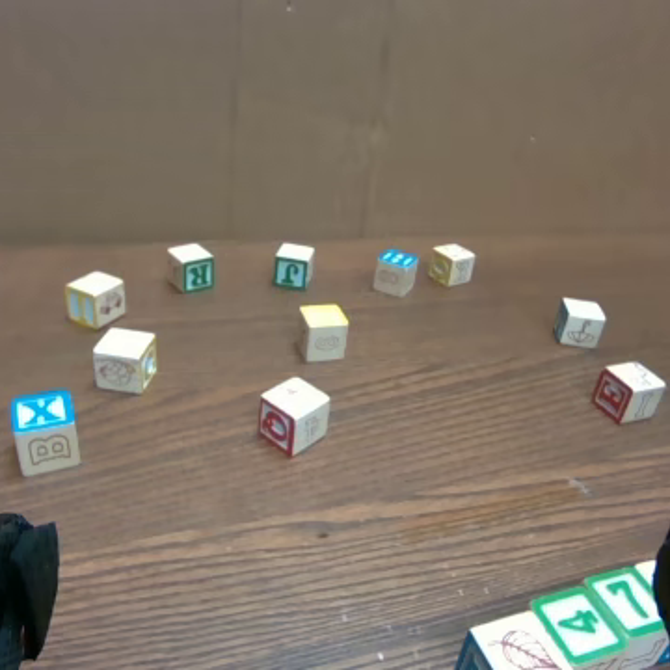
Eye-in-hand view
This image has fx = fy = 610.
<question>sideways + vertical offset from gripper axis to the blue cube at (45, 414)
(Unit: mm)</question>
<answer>152 millimetres to the left and 104 millimetres down</answer>
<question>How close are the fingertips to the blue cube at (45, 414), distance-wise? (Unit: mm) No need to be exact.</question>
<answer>about 269 millimetres</answer>
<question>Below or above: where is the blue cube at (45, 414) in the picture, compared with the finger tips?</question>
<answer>above</answer>
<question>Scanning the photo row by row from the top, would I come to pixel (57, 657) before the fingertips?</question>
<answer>no</answer>
